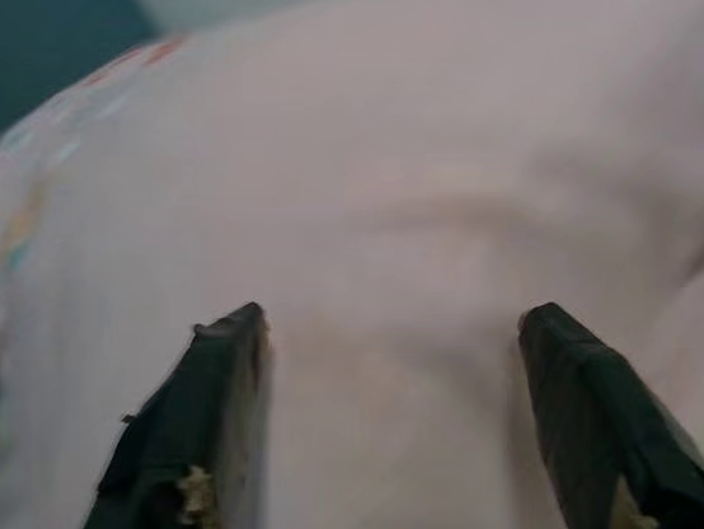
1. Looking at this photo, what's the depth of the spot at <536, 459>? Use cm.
The camera is 10.6 cm from the spot at <536, 459>.
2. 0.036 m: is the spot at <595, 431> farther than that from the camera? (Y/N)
Y
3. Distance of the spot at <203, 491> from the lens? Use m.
That's 0.068 m.
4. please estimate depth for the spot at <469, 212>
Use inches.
Roughly 5.0 in from the viewpoint.
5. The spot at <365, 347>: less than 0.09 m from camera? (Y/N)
N
